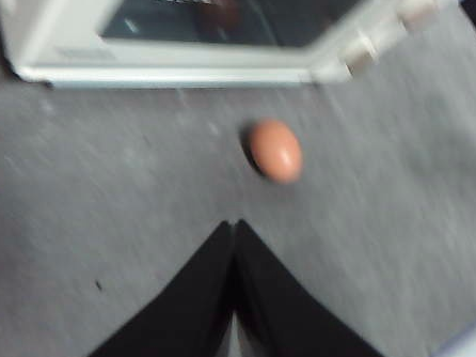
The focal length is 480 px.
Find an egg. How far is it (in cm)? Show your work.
Pixel: (274, 145)
Edges: (261, 122), (290, 180)
Size in the image = √((290 − 261)² + (180 − 122)²) = 65 px
Real size ≈ 6.0 cm
Distance from the camera = focal length × real size ÷ size in the image = 480 × 6.0 ÷ 65 = 44.3 cm
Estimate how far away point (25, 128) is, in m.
0.345
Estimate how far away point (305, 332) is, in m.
0.071
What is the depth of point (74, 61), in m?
0.346
